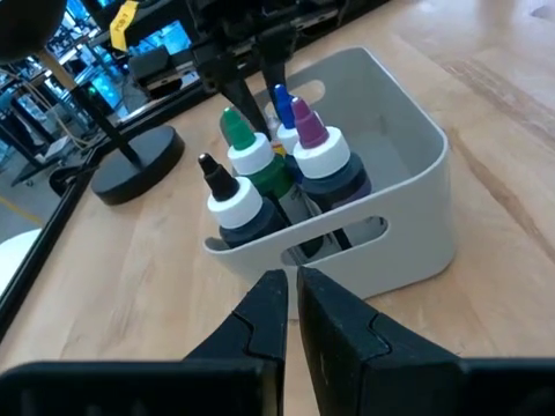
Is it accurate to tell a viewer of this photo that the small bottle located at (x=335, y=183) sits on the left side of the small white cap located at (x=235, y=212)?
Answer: no
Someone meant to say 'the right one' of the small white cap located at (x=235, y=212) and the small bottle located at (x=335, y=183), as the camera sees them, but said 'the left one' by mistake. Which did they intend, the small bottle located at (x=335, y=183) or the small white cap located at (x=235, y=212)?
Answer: the small bottle
